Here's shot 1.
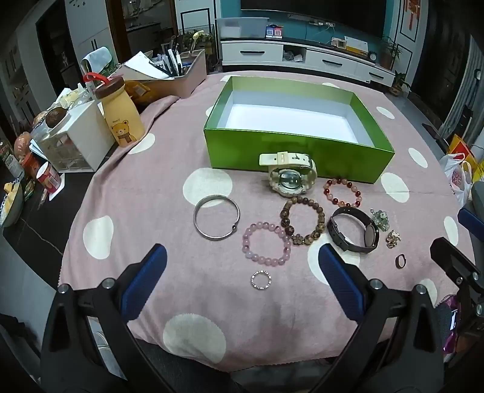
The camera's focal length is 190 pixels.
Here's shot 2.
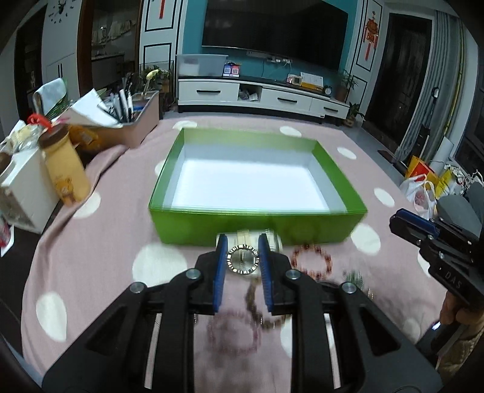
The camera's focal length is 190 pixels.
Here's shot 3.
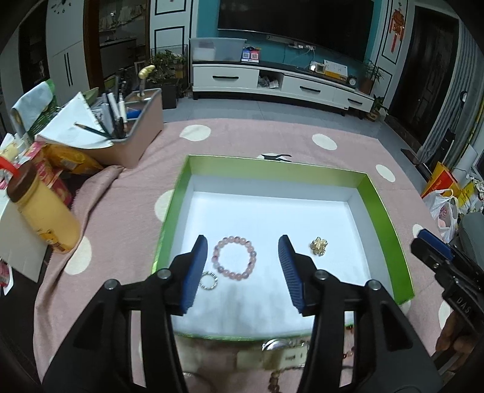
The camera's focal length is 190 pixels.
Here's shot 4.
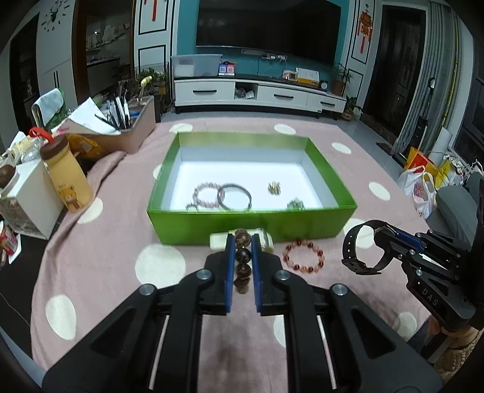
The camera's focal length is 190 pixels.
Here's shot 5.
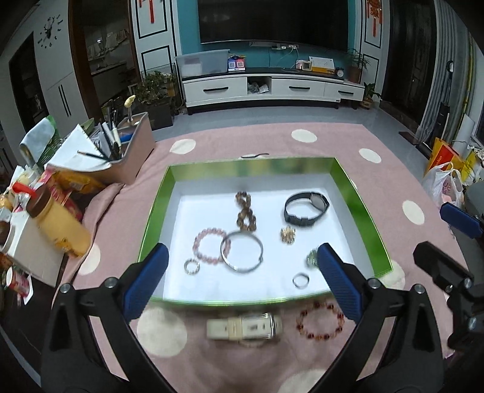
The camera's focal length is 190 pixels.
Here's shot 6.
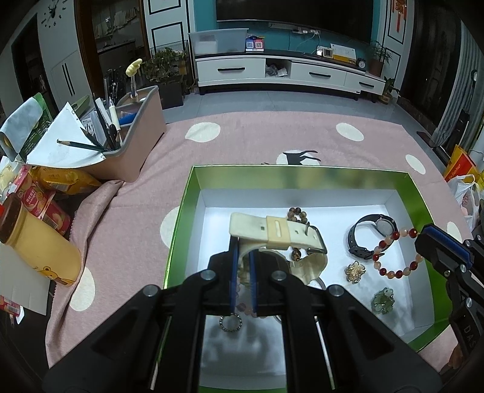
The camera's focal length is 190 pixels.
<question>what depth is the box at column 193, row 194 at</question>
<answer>I'd estimate 18.0 cm.</answer>
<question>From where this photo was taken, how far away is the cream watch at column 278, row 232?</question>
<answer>Looks like 10.2 cm.</answer>
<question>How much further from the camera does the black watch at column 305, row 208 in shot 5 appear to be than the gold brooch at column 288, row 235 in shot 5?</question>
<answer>The black watch at column 305, row 208 in shot 5 sits 4.1 cm further back.</answer>
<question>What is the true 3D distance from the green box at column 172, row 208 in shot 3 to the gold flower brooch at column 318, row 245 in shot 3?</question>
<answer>~19.2 cm</answer>
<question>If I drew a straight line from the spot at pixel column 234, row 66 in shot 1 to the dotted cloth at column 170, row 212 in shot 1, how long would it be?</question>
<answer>About 188.5 cm apart.</answer>
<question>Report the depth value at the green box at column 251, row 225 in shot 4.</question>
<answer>Roughly 22.1 cm.</answer>
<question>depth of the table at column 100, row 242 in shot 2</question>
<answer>I'd estimate 20.1 cm.</answer>
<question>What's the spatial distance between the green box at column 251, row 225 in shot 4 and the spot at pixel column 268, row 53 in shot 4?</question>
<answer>Somewhere around 217.4 cm.</answer>
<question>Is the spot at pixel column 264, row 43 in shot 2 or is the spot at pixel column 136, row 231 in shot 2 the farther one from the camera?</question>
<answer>I'd go with the spot at pixel column 264, row 43 in shot 2.</answer>
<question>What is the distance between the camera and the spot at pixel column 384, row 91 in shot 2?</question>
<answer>189.7 cm from the camera.</answer>
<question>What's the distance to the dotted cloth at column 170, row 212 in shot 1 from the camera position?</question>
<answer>Approximately 23.8 cm.</answer>
